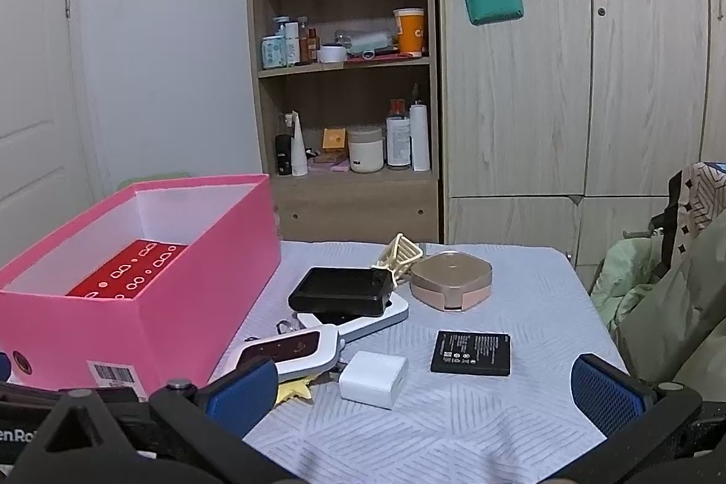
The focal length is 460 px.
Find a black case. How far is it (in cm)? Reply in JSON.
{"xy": [353, 292], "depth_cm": 42.4}
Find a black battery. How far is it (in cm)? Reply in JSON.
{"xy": [461, 353], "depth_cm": 38.3}
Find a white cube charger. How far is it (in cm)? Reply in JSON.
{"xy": [373, 377], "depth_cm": 33.1}
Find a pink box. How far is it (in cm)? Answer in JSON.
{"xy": [179, 325], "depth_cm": 30.9}
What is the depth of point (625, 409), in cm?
9.7
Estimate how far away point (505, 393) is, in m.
0.341
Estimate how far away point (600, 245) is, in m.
1.292
